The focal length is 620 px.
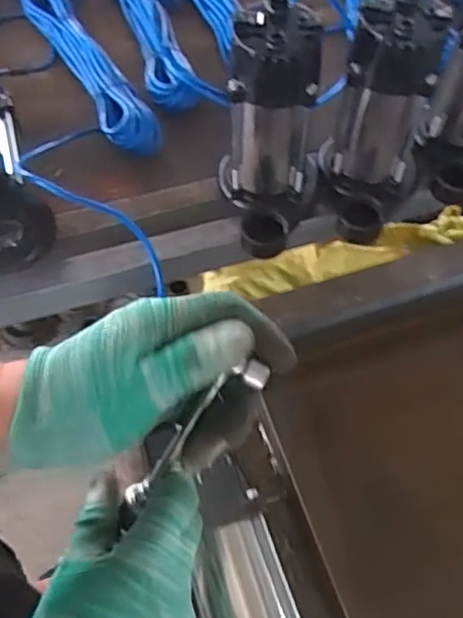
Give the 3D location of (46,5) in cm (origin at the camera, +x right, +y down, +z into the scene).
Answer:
(-27.1, -44.4, 88.9)

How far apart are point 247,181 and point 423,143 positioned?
9.19 inches

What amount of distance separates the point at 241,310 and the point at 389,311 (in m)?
0.449

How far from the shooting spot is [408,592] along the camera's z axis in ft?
2.509

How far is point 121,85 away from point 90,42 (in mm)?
105

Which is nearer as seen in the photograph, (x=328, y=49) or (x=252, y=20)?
(x=252, y=20)

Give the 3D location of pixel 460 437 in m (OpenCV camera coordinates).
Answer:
(0.283, 0.158, 0.781)

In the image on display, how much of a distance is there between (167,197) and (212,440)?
467 mm

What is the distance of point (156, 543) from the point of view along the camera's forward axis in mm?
345

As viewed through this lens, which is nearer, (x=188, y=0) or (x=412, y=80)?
(x=412, y=80)

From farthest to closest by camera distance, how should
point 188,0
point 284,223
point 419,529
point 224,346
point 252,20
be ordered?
point 188,0, point 419,529, point 284,223, point 252,20, point 224,346

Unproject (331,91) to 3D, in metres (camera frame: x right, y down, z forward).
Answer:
(0.130, -0.285, 0.804)

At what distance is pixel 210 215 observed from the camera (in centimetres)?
75.3

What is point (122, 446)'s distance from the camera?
12.29 inches

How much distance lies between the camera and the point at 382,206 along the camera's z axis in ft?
2.354

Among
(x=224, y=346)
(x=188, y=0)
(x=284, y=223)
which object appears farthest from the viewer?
(x=188, y=0)

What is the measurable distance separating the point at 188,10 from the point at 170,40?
4.87 inches

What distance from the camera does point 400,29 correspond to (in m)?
0.557

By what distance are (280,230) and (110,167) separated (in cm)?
24.8

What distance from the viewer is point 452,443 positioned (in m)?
0.783

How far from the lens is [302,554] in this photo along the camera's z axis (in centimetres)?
56.6

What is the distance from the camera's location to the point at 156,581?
338mm

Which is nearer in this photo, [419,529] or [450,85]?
[450,85]
